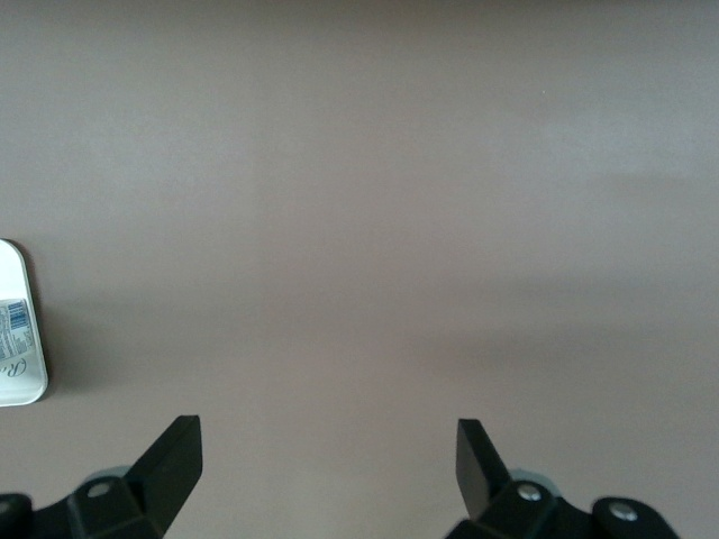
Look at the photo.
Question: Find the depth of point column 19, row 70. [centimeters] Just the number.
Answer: 51.2

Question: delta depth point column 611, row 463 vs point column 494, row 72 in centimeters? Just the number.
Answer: 8.5

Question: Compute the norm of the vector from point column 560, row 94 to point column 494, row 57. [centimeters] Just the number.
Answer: 9.3

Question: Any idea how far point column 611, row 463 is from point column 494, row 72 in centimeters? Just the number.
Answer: 55.4

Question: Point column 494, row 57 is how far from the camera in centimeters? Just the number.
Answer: 52.2

